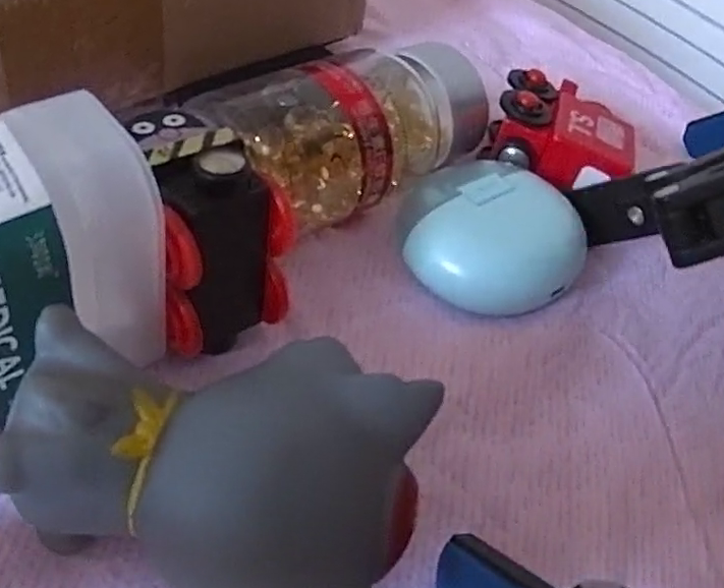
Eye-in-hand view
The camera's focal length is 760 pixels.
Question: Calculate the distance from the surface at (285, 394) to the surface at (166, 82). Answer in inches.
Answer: ~6.3 inches

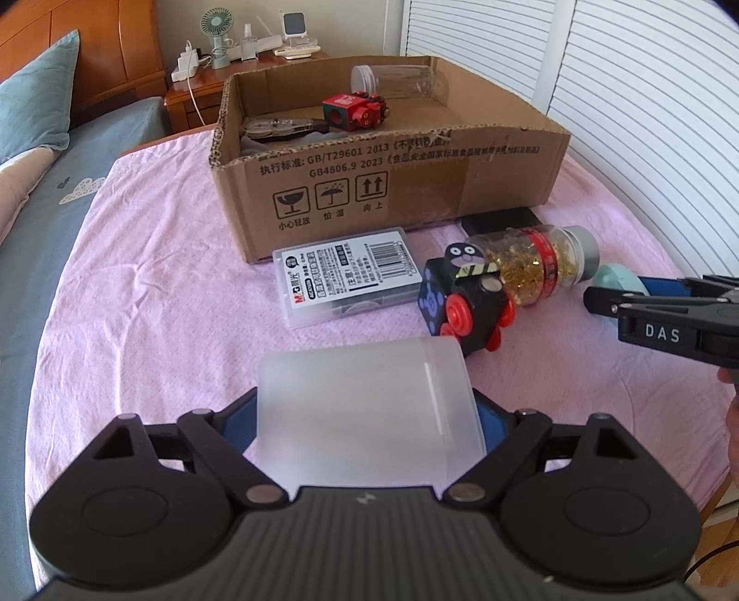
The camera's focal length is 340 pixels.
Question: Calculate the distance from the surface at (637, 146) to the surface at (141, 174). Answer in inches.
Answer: ~27.2 inches

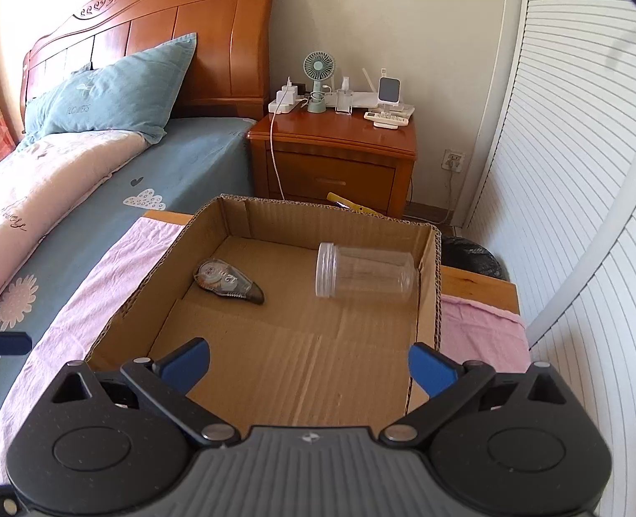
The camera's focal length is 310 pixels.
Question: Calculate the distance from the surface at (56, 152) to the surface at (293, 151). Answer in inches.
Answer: ~28.5 inches

